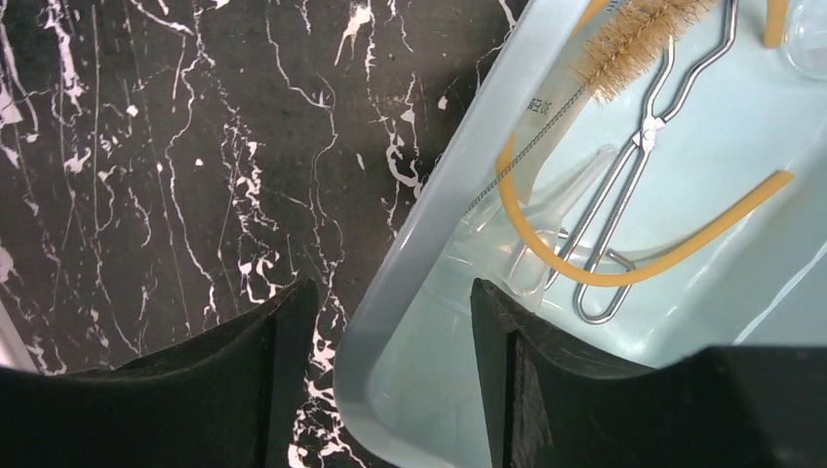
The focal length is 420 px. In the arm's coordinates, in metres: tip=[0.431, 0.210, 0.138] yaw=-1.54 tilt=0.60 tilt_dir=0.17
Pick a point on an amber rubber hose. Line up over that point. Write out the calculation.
Amber rubber hose: at (779, 179)
Spot straight below the gripper: (391, 288)
Offset right in the picture ~ 0.210 m
Offset up in the picture ~ 0.023 m
Picture right, in the arm's axes = (cos(yaw), sin(yaw)) = (cos(-1.54), sin(-1.54)) = (0.031, -1.000)
Picture up, in the arm's axes = (-sin(yaw), cos(yaw)) = (1.000, 0.031)
Move = offset right * picture right + offset up * picture up = 0.210 * (0.031, -1.000) + 0.023 * (1.000, 0.031) = (0.030, -0.209) m
New position = tip + move = (0.431, 0.210) + (0.030, -0.209) = (0.461, 0.001) m
Distance to move = sqrt(0.030**2 + (-0.209)**2) = 0.211 m
Lined up to begin with (within 0.02 m)? 0.211 >= 0.02, so no
